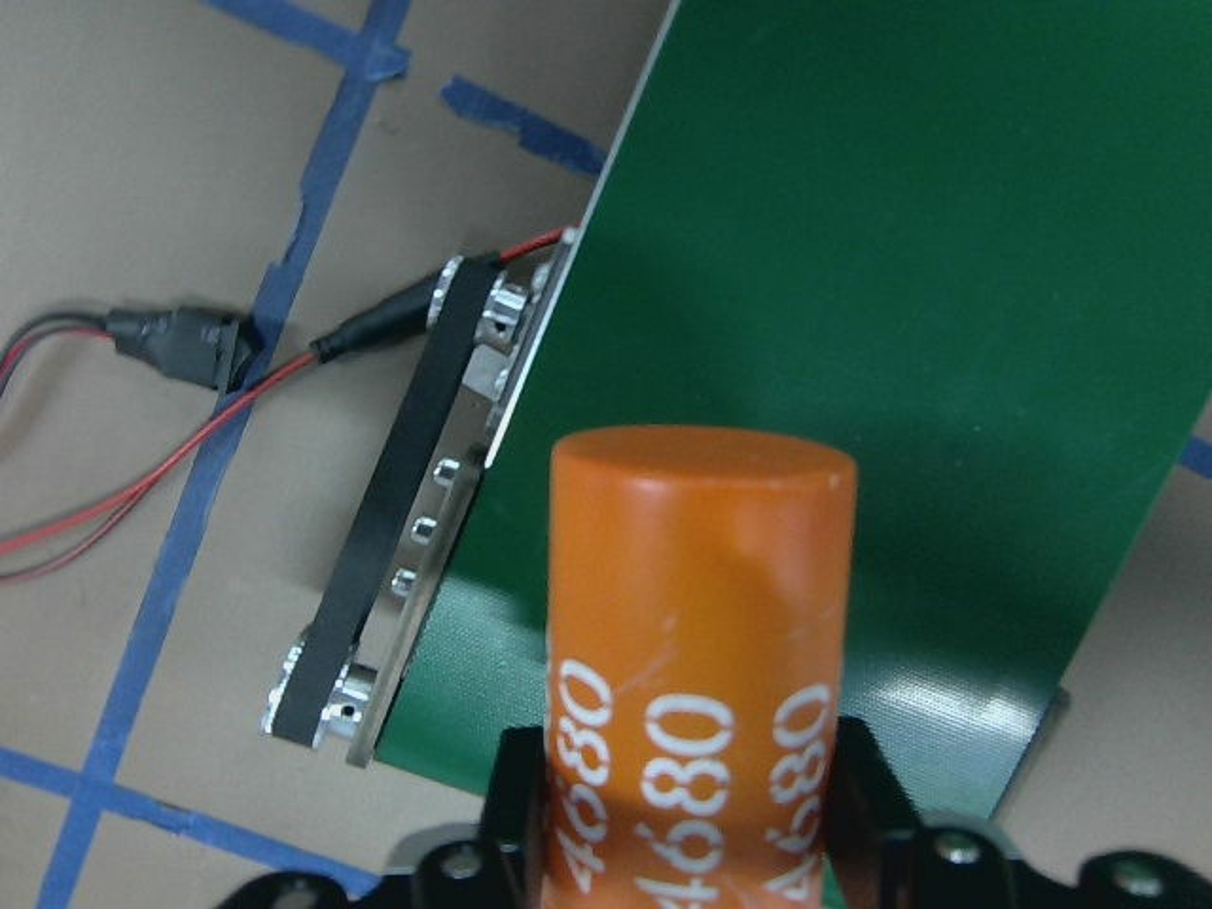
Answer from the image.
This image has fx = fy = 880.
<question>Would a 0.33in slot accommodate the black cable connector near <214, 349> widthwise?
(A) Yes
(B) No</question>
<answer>B</answer>
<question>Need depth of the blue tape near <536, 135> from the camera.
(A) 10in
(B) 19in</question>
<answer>A</answer>
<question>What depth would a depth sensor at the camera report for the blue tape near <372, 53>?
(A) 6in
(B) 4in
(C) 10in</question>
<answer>C</answer>
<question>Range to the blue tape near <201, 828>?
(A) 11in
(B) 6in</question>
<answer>A</answer>
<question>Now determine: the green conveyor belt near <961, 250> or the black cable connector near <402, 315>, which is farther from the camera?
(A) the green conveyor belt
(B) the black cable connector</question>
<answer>B</answer>
